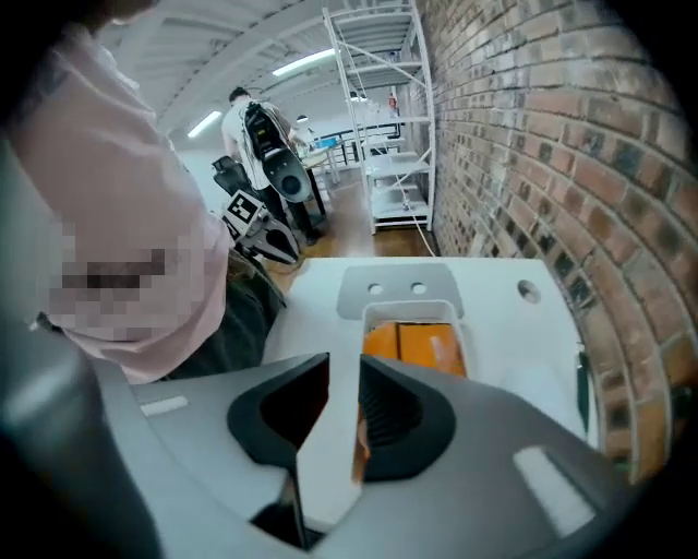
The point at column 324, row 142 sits 268.1 cm from the camera.
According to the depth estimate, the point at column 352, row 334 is 26.6 cm from the camera.
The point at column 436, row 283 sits 28.8 cm from the camera.
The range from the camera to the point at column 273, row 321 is 31.7 cm.
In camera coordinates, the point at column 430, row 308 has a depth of 21.6 cm.
